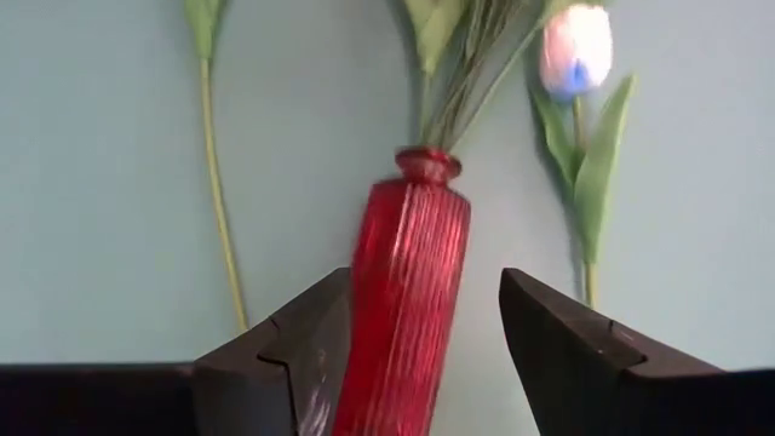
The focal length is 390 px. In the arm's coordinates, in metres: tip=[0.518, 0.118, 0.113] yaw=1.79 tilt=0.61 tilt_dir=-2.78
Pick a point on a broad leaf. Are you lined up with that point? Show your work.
Broad leaf: at (590, 195)
Where the gripper would land if lowered vertically: (430, 295)
Error right in the picture ≈ 0.087 m
Error up in the picture ≈ 0.055 m
Picture right, in the arm's axes = (cos(yaw), sin(yaw)) = (cos(1.79), sin(1.79)) = (-0.217, 0.976)
Picture up, in the arm's axes = (-sin(yaw), cos(yaw)) = (-0.976, -0.217)
Move = error right * picture right + error up * picture up = 0.087 * (-0.217, 0.976) + 0.055 * (-0.976, -0.217) = (-0.073, 0.073) m
Target = tip + move = (0.518, 0.118) + (-0.073, 0.073) = (0.445, 0.191) m
Distance to move = sqrt((-0.073)^2 + 0.073^2) = 0.103 m
Lined up (within 0.02 m)? 0.103 >= 0.02, so no
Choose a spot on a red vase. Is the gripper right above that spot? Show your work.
Red vase: at (409, 252)
Where the gripper would land if lowered vertically: (430, 295)
Error right in the picture ≈ -0.008 m
Error up in the picture ≈ 0.017 m
Picture right, in the arm's axes = (cos(yaw), sin(yaw)) = (cos(1.79), sin(1.79)) = (-0.217, 0.976)
Picture up, in the arm's axes = (-sin(yaw), cos(yaw)) = (-0.976, -0.217)
Move = error right * picture right + error up * picture up = -0.008 * (-0.217, 0.976) + 0.017 * (-0.976, -0.217) = (-0.015, -0.011) m
Target = tip + move = (0.518, 0.118) + (-0.015, -0.011) = (0.503, 0.107) m
Distance to move = sqrt((-0.015)^2 + (-0.011)^2) = 0.019 m
Lined up (within 0.02 m)? 0.019 < 0.02, so yes
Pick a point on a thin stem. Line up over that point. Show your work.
Thin stem: at (237, 300)
Where the gripper would land if lowered vertically: (430, 295)
Error right in the picture ≈ -0.107 m
Error up in the picture ≈ -0.001 m
Picture right, in the arm's axes = (cos(yaw), sin(yaw)) = (cos(1.79), sin(1.79)) = (-0.217, 0.976)
Picture up, in the arm's axes = (-sin(yaw), cos(yaw)) = (-0.976, -0.217)
Move = error right * picture right + error up * picture up = -0.107 * (-0.217, 0.976) + (-0.001) * (-0.976, -0.217) = (0.024, -0.104) m
Target = tip + move = (0.518, 0.118) + (0.024, -0.104) = (0.542, 0.014) m
Distance to move = sqrt(0.024^2 + (-0.104)^2) = 0.107 m
Lined up already (within 0.02 m)? 0.107 >= 0.02, so no
